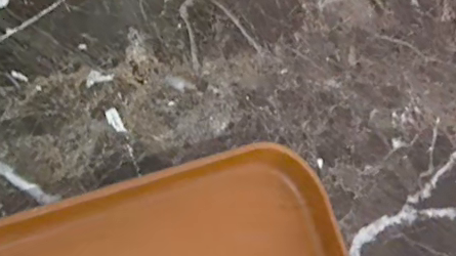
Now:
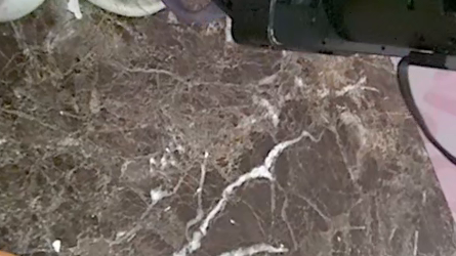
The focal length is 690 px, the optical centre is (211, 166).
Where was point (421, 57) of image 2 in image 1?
moved
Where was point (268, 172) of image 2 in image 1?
out of view
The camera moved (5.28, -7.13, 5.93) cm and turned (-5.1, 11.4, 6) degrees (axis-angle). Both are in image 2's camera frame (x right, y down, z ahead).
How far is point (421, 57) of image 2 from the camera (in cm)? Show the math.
In image 1: it moved, so can't triangulate
Depth by eye ≈ 24.7 cm
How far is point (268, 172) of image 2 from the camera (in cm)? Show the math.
In image 1: out of view, so can't triangulate
Depth by eye ≈ 43.0 cm
